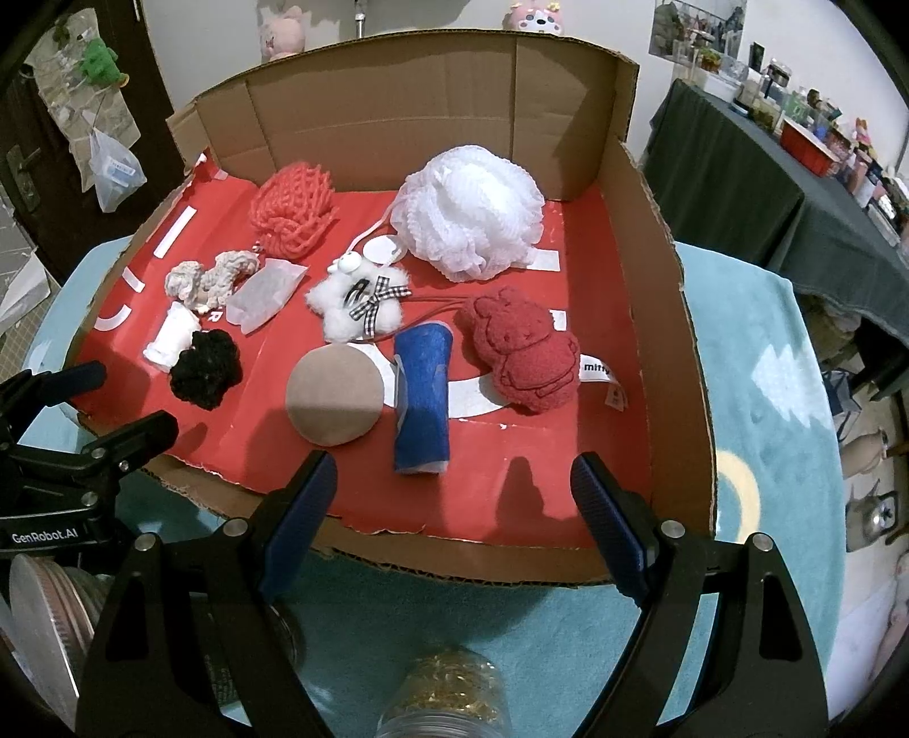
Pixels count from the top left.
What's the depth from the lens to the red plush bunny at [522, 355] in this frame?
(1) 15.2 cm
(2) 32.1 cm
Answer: (1)
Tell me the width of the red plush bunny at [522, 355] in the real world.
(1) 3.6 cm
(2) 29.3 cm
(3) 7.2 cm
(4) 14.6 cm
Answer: (1)
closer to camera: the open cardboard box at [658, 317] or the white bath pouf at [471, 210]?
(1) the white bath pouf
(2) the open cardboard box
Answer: (2)
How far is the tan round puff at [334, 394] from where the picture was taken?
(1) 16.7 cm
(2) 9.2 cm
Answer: (1)
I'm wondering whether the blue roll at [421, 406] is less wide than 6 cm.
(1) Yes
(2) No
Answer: (1)
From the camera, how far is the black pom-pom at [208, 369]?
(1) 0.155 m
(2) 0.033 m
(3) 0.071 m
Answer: (1)
